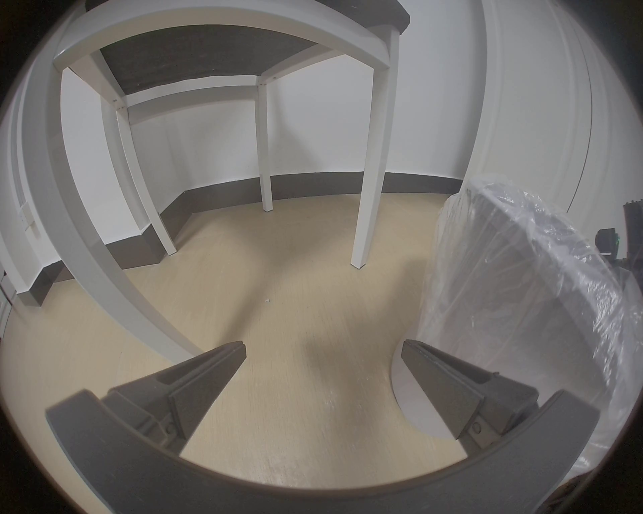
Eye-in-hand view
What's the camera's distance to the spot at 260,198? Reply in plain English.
In camera coordinates, the spot at 260,198 has a depth of 61.1 centimetres.
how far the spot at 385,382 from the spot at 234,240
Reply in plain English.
Taking depth into account, the spot at 385,382 and the spot at 234,240 are 45.5 centimetres apart.
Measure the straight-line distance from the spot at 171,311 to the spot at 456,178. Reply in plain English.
The segment joining the spot at 171,311 and the spot at 456,178 has a length of 128.1 centimetres.
